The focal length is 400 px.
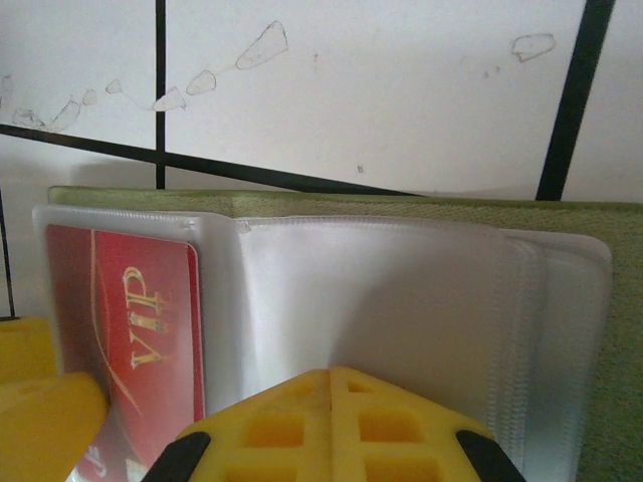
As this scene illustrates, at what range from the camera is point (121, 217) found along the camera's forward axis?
10.0cm

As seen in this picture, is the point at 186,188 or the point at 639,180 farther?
the point at 186,188

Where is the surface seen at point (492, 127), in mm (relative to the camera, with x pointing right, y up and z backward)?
(31, 22, -72)

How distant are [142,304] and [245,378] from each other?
1.29 inches

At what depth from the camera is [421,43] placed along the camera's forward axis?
75 millimetres

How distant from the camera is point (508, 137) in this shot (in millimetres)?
71

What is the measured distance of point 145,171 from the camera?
11.9 cm

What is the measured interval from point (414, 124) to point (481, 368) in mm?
49

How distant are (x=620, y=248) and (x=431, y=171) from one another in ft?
0.11

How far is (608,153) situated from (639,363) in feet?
0.12

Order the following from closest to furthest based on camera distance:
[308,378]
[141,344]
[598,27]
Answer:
1. [598,27]
2. [308,378]
3. [141,344]

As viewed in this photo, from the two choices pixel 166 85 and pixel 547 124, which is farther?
pixel 166 85

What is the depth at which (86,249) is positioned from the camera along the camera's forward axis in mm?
108

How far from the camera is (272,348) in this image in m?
0.10

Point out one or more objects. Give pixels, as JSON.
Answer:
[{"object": "clear sleeves", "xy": [381, 301]}]

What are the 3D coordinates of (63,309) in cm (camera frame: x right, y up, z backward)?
(-7.8, -2.0, -12.0)

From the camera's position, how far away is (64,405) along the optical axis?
10.3cm

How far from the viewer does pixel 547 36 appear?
6.6 cm
